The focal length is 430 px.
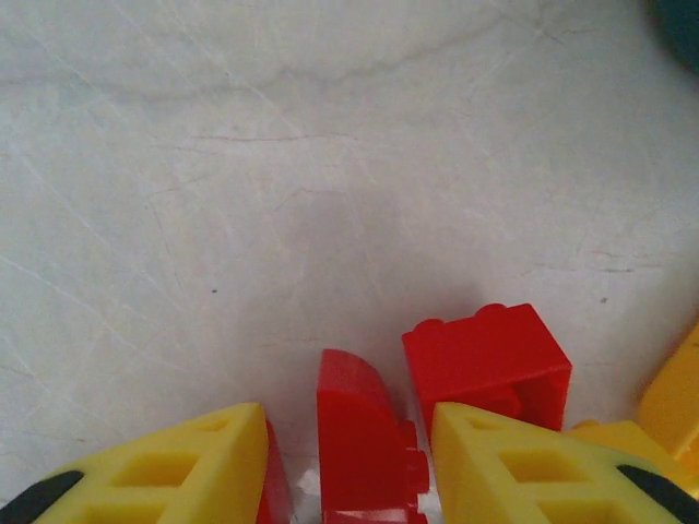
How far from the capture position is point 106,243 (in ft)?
0.389

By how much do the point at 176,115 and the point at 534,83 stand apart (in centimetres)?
9.7

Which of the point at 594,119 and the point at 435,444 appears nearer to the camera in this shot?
the point at 435,444

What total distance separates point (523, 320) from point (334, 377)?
46mm

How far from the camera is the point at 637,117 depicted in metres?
0.116

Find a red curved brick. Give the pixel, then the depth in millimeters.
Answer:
(366, 431), 91 millimeters

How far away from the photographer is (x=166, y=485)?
7.1 cm

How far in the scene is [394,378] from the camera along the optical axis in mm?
122

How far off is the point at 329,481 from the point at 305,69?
0.102 meters

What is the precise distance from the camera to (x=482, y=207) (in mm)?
118

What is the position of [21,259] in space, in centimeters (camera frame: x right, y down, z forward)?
(-9.0, -0.1, 11.9)

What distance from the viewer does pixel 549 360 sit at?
3.54 inches

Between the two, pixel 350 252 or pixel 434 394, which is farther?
pixel 350 252

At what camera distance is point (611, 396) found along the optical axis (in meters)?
0.123

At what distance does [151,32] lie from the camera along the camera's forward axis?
0.373 feet

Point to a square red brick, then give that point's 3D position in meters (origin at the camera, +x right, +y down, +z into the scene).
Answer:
[486, 360], at (0.031, 0.021, 0.093)

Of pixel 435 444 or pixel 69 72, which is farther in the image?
pixel 69 72

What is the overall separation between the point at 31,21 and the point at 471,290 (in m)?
0.139

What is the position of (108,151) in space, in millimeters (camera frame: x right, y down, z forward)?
(-64, -31, 116)
